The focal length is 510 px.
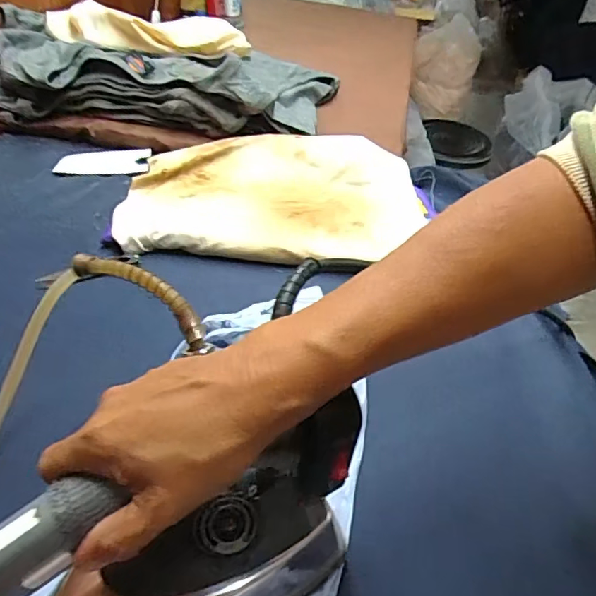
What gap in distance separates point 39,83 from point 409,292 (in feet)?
2.440

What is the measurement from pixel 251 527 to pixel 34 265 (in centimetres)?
41.0

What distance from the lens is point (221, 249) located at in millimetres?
574

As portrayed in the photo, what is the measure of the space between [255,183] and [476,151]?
133.8 cm

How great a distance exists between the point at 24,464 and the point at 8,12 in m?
0.774

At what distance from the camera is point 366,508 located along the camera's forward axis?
0.369 meters

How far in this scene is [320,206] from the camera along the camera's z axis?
2.122 feet

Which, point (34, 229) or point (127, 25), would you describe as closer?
point (34, 229)

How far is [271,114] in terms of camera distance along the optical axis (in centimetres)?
78.0

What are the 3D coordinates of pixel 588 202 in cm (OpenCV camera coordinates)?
(13.3, -4.4, 22.9)

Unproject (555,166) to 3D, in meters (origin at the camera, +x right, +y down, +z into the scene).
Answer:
(0.123, -0.063, 0.239)

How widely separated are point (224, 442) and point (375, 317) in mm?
86

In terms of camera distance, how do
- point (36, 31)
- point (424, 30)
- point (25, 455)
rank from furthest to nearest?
point (424, 30), point (36, 31), point (25, 455)

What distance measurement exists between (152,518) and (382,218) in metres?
0.492

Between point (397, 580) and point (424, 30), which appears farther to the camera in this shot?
point (424, 30)

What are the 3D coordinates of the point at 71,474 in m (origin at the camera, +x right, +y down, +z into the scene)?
(-0.103, 0.080, 0.235)

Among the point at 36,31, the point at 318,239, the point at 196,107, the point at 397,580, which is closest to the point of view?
the point at 397,580

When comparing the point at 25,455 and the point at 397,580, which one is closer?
the point at 397,580

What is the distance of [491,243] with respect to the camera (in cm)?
23.2

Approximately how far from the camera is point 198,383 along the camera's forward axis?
0.234 m

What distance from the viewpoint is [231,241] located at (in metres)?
0.572

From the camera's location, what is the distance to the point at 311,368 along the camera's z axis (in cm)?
22.4

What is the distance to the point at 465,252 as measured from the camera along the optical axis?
23.3 cm
